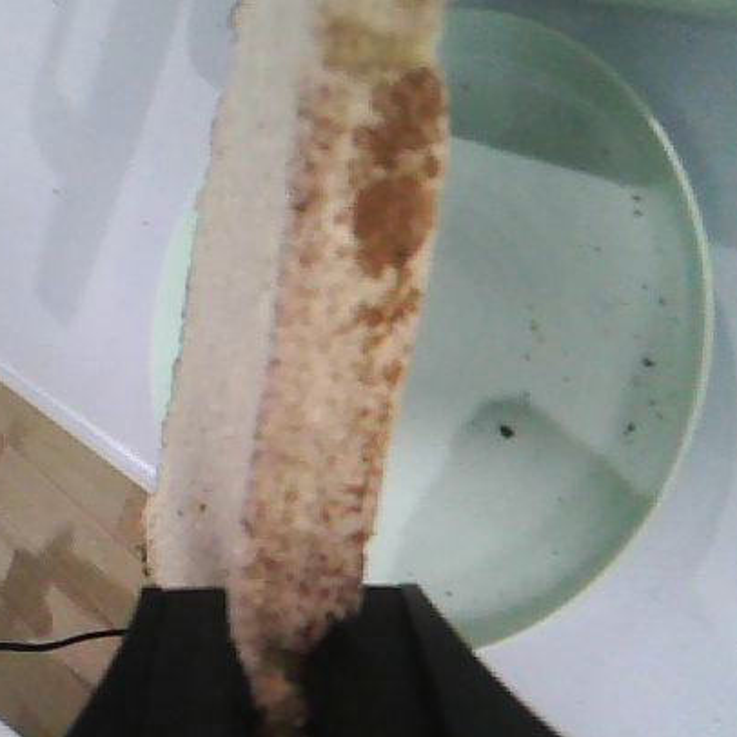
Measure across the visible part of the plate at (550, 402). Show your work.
Actual size ≈ 14.5 cm
Opposite edges: (513, 632), (596, 59)
Apparent size = √((596 − 513)² + (632 − 59)²) = 579 px
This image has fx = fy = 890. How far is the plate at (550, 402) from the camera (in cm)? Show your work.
Depth = focal length × actual size / apparent size = 890 × 14.5 / 579 = 22.3 cm
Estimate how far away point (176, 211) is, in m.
0.34
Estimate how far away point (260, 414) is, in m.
0.10
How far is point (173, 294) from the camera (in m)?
0.32
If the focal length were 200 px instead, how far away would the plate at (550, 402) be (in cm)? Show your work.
Depth = focal length × actual size / apparent size = 200 × 14.5 / 579 = 5.0 cm
